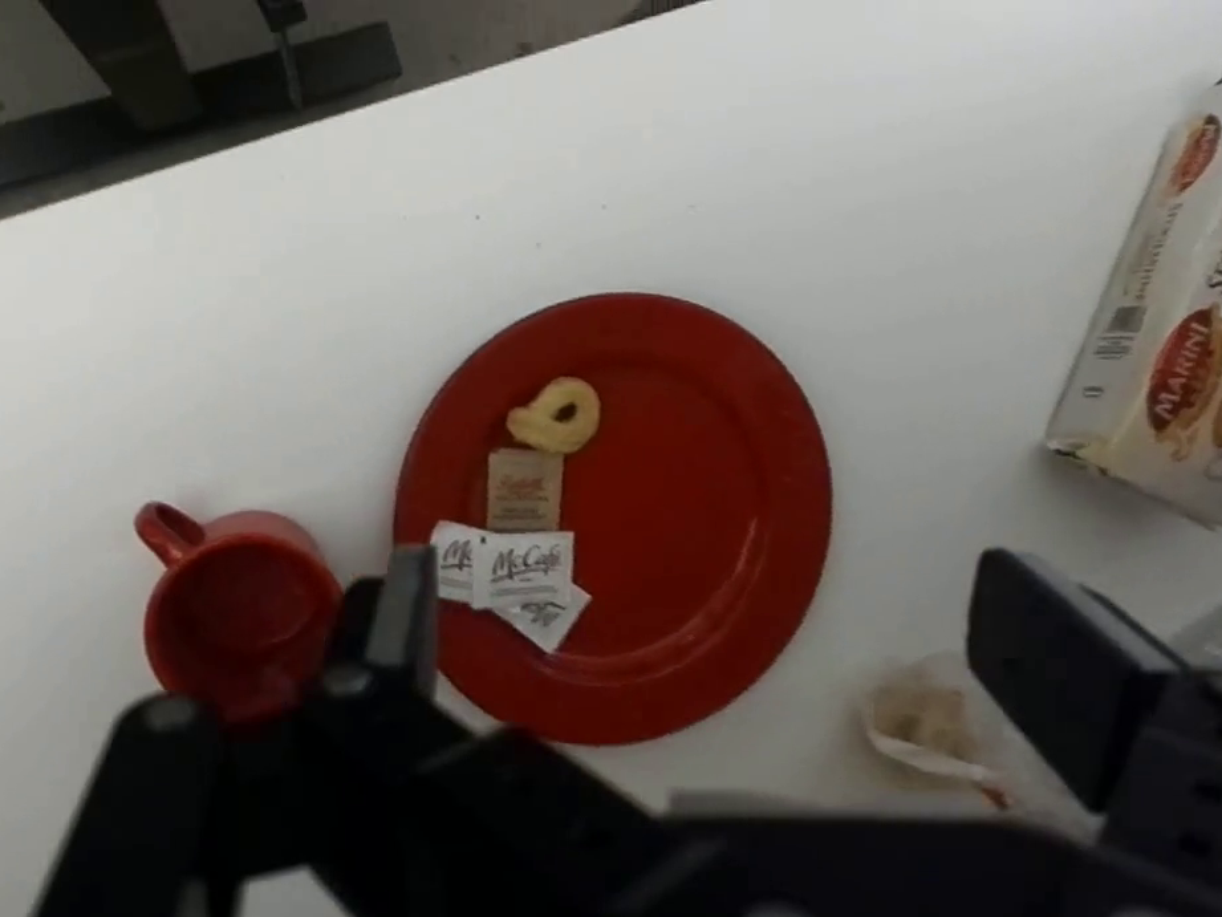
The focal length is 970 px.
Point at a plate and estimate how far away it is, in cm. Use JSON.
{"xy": [686, 493], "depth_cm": 57.3}
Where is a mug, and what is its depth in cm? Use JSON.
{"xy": [243, 605], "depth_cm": 50.7}
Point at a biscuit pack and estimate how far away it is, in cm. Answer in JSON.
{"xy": [1212, 305], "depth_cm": 54.2}
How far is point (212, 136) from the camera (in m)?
1.31
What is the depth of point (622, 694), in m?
0.56
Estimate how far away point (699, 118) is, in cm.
53.5
